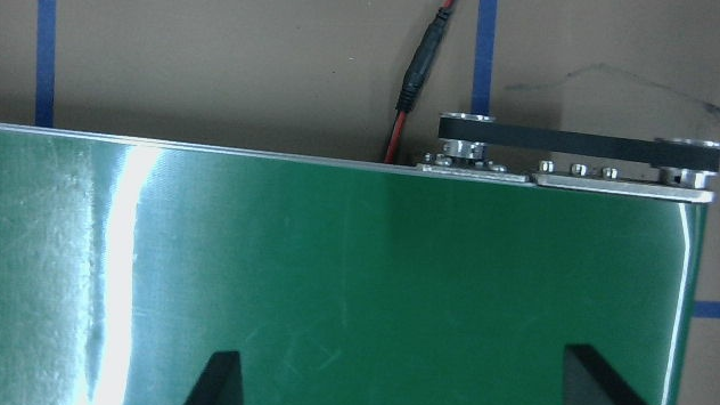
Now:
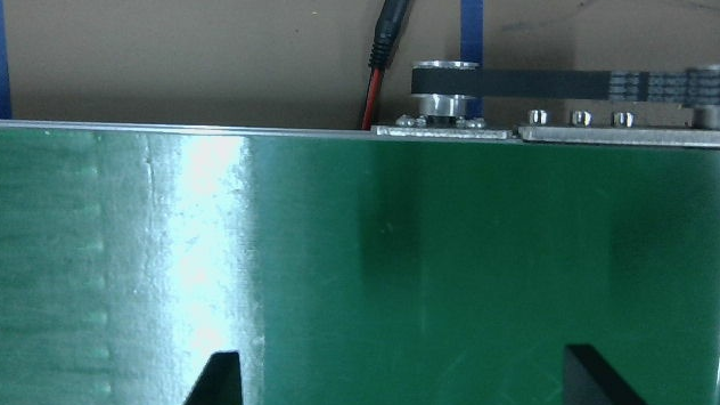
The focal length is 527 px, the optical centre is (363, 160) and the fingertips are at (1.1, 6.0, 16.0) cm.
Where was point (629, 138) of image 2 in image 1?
[616, 188]
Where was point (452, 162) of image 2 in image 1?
[481, 197]
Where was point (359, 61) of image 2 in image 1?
[387, 102]
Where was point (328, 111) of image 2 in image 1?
[358, 142]
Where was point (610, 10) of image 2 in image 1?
[590, 82]
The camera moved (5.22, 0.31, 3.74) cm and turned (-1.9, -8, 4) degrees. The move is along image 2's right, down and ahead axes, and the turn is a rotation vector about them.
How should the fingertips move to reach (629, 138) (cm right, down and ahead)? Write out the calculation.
In image 1: (616, 188)
Lens distortion: small
With the camera's turn undone = (616, 188) rotated by (1.9, 8, -4) degrees = (714, 150)
Disparity in x = 714 - 629 = 85 px
Pixels from centre = 714 - 363 = 351 px
Depth = (focal length * move right - pixels from centre * move ahead) / disparity = (527 * 5.22 - 351 * 3.74) / 85 = (2750.94 - 1312.74) / 85 = 1438.2 / 85 = 16.9 cm
Right of the camera = (x - centre x) * depth / focal length = (629 - 363) * 16.9 / 527 = 8.5 cm
Down from the camera = (y - centre y) * depth / focal length = (138 - 160) * 16.9 / 527 = -0.7 cm
Offset = (right, down, depth) - fingertips = (8.5, -0.7, 16.9) - (1.1, 6.0, 16.0) = (7.4, -6.7, 0.9) cm
Between the fingers? no
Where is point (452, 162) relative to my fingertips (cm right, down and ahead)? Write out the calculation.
In image 1: (481, 197)
Lens distortion: small
With the camera's turn undone = (481, 197) rotated by (1.9, 8, -4) degrees = (563, 169)
Disparity in x = 563 - 452 = 111 px
Pixels from centre = 563 - 363 = 200 px
Depth = (focal length * move right - pixels from centre * move ahead) / disparity = (527 * 5.22 - 200 * 3.74) / 111 = (2750.94 - 748) / 111 = 2002.94 / 111 = 18.0 cm
Right of the camera = (x - centre x) * depth / focal length = (452 - 363) * 18.0 / 527 = 3.0 cm
Down from the camera = (y - centre y) * depth / focal length = (162 - 160) * 18.0 / 527 = 0.1 cm
Offset = (right, down, depth) - fingertips = (3.0, 0.1, 18.0) - (1.1, 6.0, 16.0) = (1.9, -5.9, 2.0) cm
Between the fingers? no
